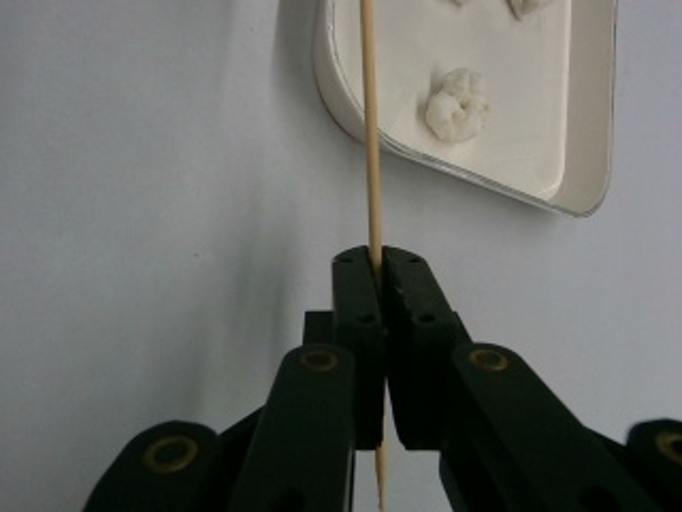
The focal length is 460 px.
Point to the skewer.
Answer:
[371,129]

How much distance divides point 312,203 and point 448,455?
8.0cm

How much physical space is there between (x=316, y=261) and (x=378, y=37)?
0.074 m

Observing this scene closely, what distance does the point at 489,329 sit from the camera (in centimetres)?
17.7

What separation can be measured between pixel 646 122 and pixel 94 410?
1.023 feet

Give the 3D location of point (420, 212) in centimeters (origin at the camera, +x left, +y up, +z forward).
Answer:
(-2.7, 1.5, 15.8)

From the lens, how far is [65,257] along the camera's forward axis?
9.4cm

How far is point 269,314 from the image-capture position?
122mm

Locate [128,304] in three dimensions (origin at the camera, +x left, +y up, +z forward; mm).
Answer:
(47, -11, 101)

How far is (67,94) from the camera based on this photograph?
0.096 m

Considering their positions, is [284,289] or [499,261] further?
[499,261]

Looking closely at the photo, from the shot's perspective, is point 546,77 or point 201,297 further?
point 546,77

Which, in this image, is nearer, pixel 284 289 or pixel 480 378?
pixel 480 378

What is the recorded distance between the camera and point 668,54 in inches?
11.70

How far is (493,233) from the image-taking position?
18.2cm

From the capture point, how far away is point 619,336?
0.241m

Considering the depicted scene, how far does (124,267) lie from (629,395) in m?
0.258

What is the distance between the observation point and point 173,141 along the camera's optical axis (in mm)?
108
